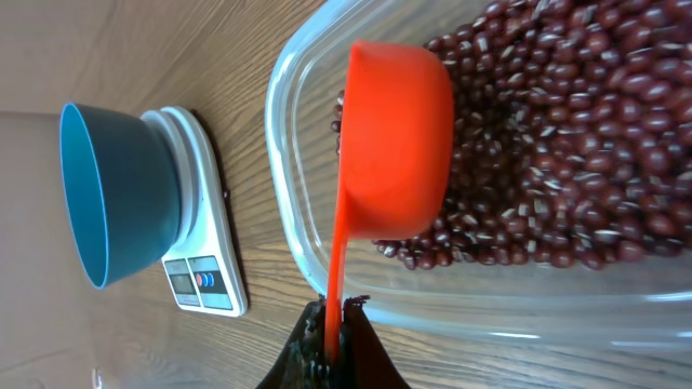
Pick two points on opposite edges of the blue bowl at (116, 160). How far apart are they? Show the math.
True size ≈ 13.9 cm
Edges: (107, 110), (136, 271)
Size in pixels = √((136 - 107)² + (271 - 110)²) = 164 px
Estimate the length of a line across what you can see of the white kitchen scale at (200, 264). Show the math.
True size ≈ 21.6 cm
Edges: (166, 107), (211, 314)
Size in pixels = √((211 - 166)² + (314 - 107)²) = 212 px
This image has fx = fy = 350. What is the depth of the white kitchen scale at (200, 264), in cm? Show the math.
Distance from the camera = focal length · true size / size in pixels = 350 · 21.6 / 212 = 35.7 cm
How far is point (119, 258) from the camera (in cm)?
27.9
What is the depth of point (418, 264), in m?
0.147
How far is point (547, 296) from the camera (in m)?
0.154
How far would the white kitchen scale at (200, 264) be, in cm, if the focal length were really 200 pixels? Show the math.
Distance from the camera = focal length · true size / size in pixels = 200 · 21.6 / 212 = 20.4 cm
